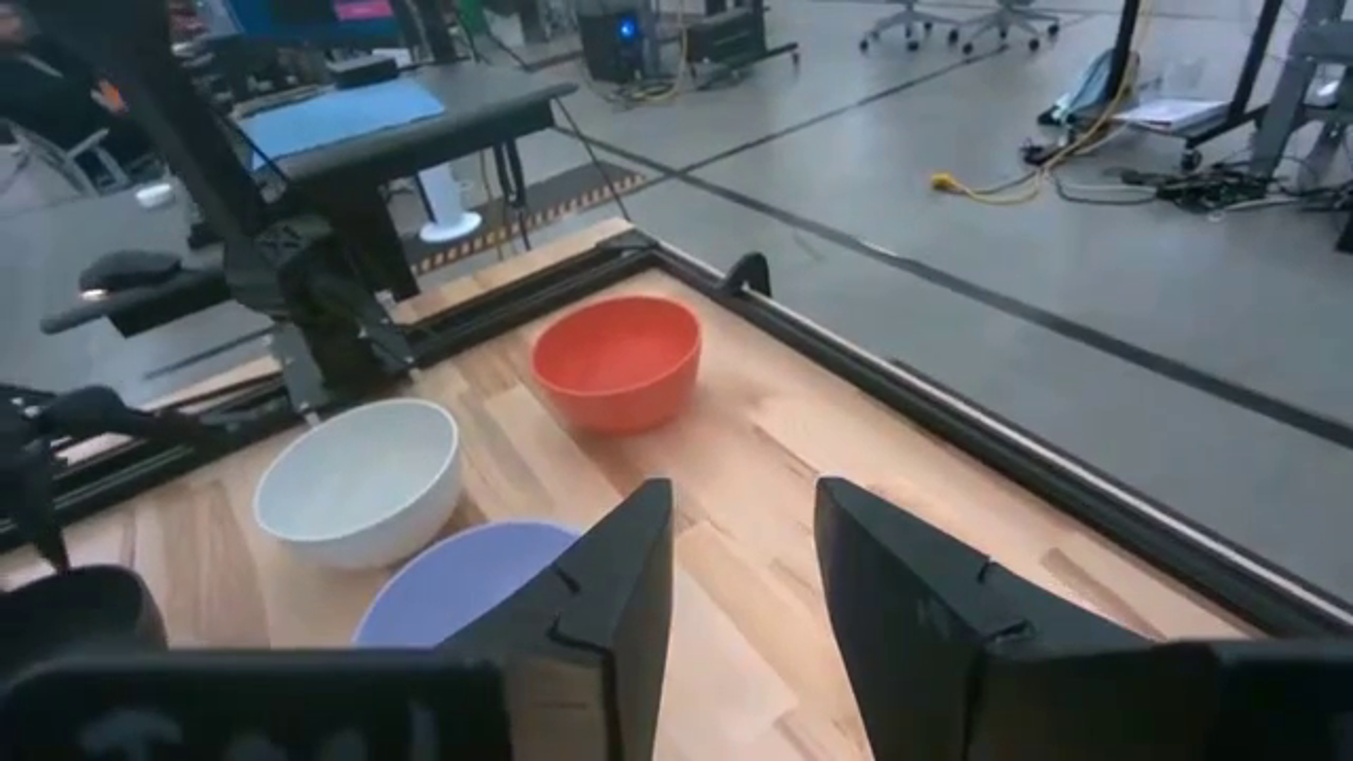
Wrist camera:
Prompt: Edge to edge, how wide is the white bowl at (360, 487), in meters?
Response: Approximately 0.153m.

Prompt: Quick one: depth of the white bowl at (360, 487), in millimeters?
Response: Estimated at 564mm.

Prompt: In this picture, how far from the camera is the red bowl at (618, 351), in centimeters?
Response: Depth: 66.2cm.

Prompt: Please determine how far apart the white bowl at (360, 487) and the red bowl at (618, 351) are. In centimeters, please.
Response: Straight line: 25.4cm.

